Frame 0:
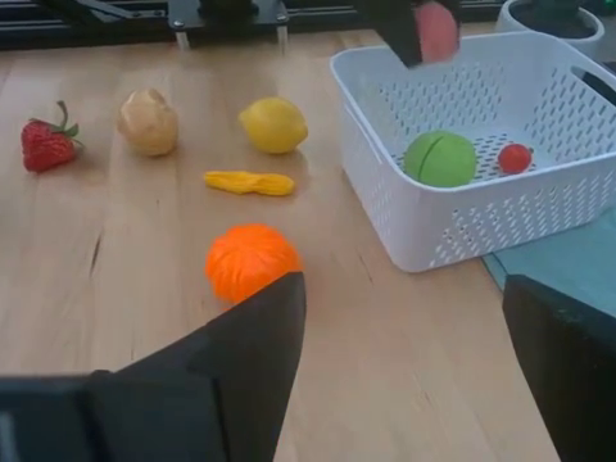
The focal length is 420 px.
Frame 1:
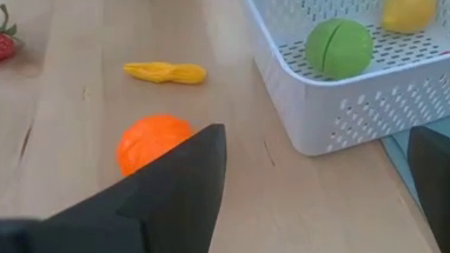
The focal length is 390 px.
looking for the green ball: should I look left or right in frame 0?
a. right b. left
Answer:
a
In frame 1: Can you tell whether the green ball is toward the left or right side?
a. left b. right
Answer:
b
